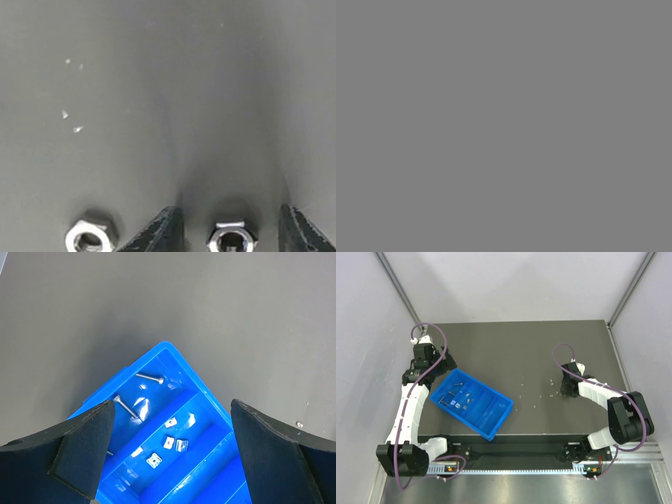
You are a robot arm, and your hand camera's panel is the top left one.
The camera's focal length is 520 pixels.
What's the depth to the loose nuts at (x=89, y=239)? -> About 0.158 metres.
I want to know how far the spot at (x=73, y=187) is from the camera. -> About 0.154 metres.
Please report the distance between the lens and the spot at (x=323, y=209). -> About 0.143 metres.
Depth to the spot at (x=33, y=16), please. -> About 0.139 metres.
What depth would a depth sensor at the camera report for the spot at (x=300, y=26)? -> About 0.128 metres.
